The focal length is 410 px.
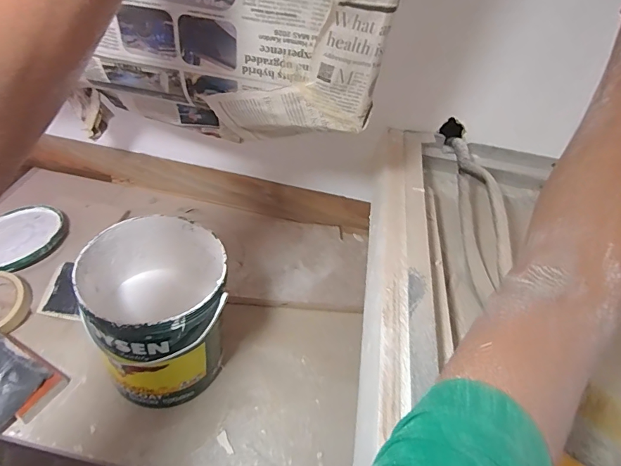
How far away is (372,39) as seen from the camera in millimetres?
353

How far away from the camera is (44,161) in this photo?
786 mm

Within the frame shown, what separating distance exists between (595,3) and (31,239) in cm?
85.9

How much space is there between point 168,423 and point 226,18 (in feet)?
1.578

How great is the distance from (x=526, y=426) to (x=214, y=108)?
381 mm

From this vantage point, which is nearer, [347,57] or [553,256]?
[553,256]

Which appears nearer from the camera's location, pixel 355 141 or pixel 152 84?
pixel 152 84

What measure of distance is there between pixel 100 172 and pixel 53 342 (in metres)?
0.370

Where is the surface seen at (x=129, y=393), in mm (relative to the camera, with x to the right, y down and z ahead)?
(-232, 205, 508)

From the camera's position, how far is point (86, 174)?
32.72 inches

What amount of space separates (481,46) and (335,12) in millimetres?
351

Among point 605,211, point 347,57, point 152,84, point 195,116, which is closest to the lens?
point 605,211

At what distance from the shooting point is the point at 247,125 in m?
0.451

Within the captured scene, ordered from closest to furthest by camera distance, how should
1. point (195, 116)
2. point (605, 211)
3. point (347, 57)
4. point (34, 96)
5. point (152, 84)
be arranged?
point (34, 96), point (605, 211), point (347, 57), point (152, 84), point (195, 116)

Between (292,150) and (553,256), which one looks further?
(292,150)

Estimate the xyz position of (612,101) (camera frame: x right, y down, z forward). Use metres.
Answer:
(0.232, -0.102, 0.336)

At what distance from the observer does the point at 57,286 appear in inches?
23.50

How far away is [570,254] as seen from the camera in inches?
11.35

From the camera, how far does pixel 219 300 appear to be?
0.459m

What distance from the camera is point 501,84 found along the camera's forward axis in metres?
0.617

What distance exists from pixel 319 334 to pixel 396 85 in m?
0.406

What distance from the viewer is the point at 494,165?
0.691m

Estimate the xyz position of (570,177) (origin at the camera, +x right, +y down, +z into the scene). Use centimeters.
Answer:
(19.4, -4.2, 32.3)
